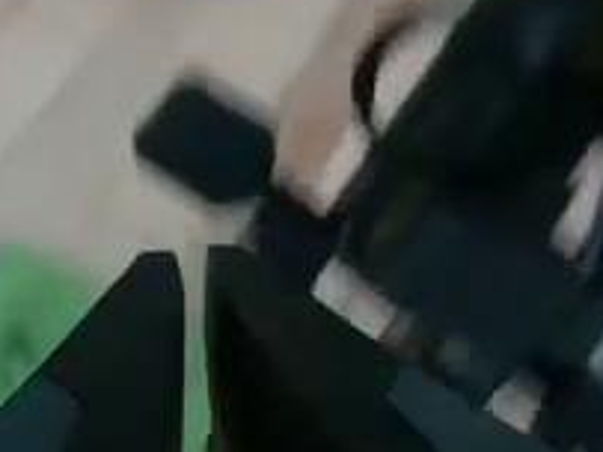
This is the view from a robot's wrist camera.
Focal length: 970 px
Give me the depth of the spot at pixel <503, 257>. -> Looks like 275 millimeters.
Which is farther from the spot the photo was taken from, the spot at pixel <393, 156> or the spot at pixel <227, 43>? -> The spot at pixel <227, 43> is deeper.
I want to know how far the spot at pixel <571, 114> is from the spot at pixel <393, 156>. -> Roughly 53 millimeters.
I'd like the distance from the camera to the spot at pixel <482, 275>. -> Close to 279 millimeters.
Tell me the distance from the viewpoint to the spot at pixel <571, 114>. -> 300 millimeters.
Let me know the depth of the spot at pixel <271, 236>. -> Maybe 308 millimeters.
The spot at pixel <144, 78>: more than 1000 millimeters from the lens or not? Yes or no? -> no
